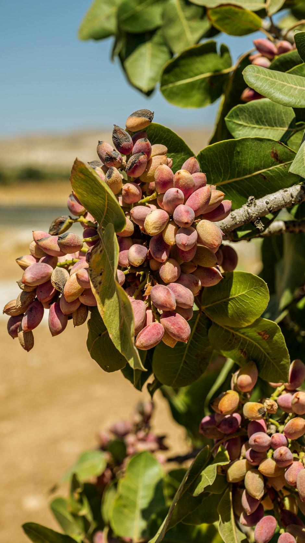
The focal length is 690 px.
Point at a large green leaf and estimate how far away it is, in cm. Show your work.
Pixel: (113, 296)
Edges: (105, 228), (132, 367)
Apparent span = sqrt((132 - 105)^2 + (367 - 228)^2) = 142 px
True span ≈ 9.7 cm
Distance = focal length * true span / apparent span = 690 * 9.7 / 142 = 47.1 cm
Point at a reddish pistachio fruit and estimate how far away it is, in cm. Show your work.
Pixel: (138, 314)
Edges: (137, 300), (137, 334)
Apparent span = 334 - 300 = 34 px
True span ≈ 2.5 cm
Distance = focal length * true span / apparent span = 690 * 2.5 / 34 = 50.7 cm
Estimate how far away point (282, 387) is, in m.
0.614
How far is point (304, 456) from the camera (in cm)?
57.0
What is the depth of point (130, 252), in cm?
50.7
